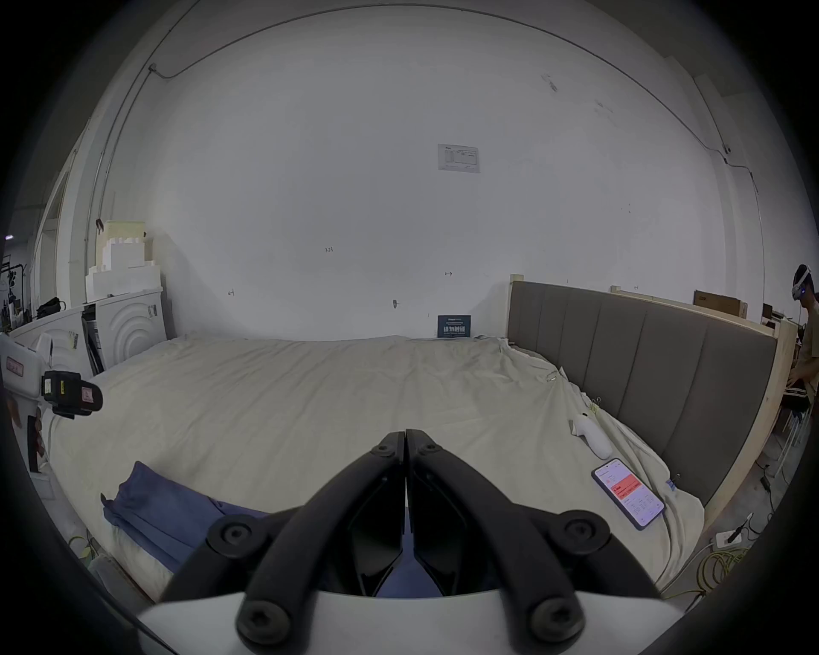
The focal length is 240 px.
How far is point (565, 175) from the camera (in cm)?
106.5
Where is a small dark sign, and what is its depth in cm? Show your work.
Pixel: (450, 326)
Endpoints: (437, 326), (470, 326)
Size in pixels = 470 - 437 = 33 px
Actual size ≈ 17.5 cm
Distance = focal length × actual size / size in pixels = 240 × 17.5 / 33 = 127.3 cm
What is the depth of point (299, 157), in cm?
101.7
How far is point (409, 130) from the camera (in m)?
1.007
